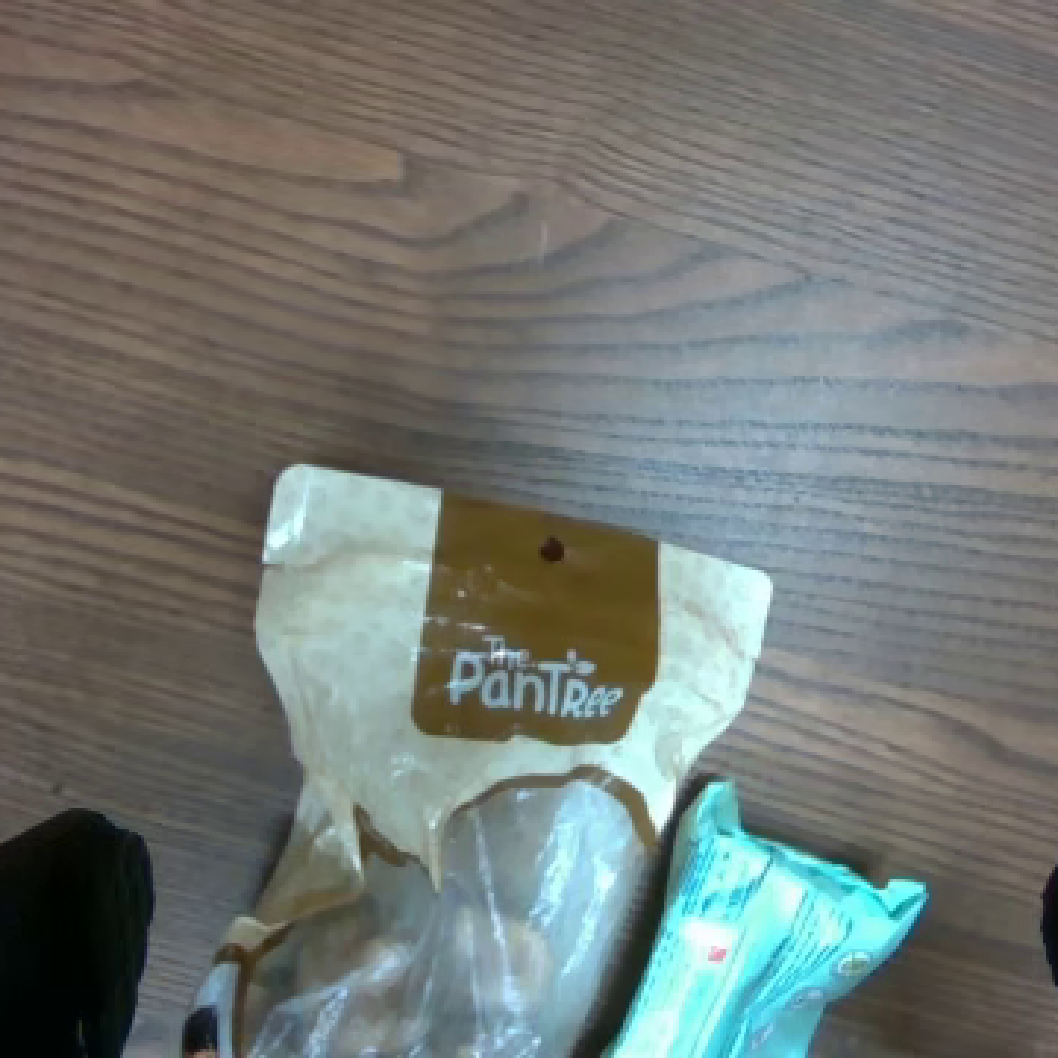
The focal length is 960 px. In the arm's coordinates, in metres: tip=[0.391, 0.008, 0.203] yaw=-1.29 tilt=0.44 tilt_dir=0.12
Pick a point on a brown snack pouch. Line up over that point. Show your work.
Brown snack pouch: at (509, 648)
Going straight down, the gripper lands at: (539, 646)
Error right in the picture ≈ -0.008 m
Error up in the picture ≈ 0.000 m
Picture right, in the arm's axes = (cos(yaw), sin(yaw)) = (cos(-1.29), sin(-1.29)) = (0.277, -0.961)
Picture up, in the arm's axes = (-sin(yaw), cos(yaw)) = (0.961, 0.277)
Move = error right · picture right + error up · picture up = -0.008 · (0.277, -0.961) + 0.000 · (0.961, 0.277) = (-0.002, 0.008) m
New position = tip + move = (0.391, 0.008) + (-0.002, 0.008) = (0.389, 0.016) m
Length of the move = √((-0.002)² + 0.008²) = 0.008 m
Lined up before the move (within 0.02 m)? 0.008 < 0.02, so yes
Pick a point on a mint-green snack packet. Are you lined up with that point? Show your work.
Mint-green snack packet: at (783, 927)
Going straight down, the gripper lands at: (539, 646)
Error right in the picture ≈ 0.071 m
Error up in the picture ≈ -0.083 m
Picture right, in the arm's axes = (cos(yaw), sin(yaw)) = (cos(-1.29), sin(-1.29)) = (0.277, -0.961)
Picture up, in the arm's axes = (-sin(yaw), cos(yaw)) = (0.961, 0.277)
Move = error right · picture right + error up · picture up = 0.071 · (0.277, -0.961) + (-0.083) · (0.961, 0.277) = (-0.060, -0.091) m
New position = tip + move = (0.391, 0.008) + (-0.060, -0.091) = (0.331, -0.083) m
Length of the move = √((-0.060)² + (-0.091)²) = 0.109 m
Lined up (within 0.02 m)? 0.109 ≥ 0.02, so no
